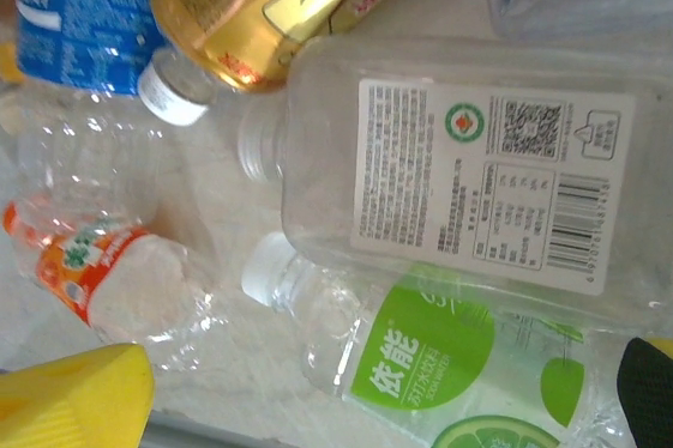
Operator: Turning the picture 90 degrees anticlockwise into portrait, which half would hold the orange-red label at (78,261), the top or bottom?
A: top
B: bottom
Robot: B: bottom
Operator: If a cover slid in from the right edge of the image, would the orange-red label at (78,261) be hidden after or before the white label at (484,180)?
A: after
B: before
Robot: A: after
Operator: First claim: the white label at (484,180) is closer to the camera than the orange-red label at (78,261). Second claim: the orange-red label at (78,261) is closer to the camera than the white label at (484,180). Which should be accepted, the second claim or the first claim?
A: the first claim
B: the second claim
Robot: A: the first claim
Operator: Suppose a cable pulls the white label at (484,180) and the orange-red label at (78,261) toward the lens at the same speed. Does the white label at (484,180) arrive first?
A: yes
B: no
Robot: A: yes
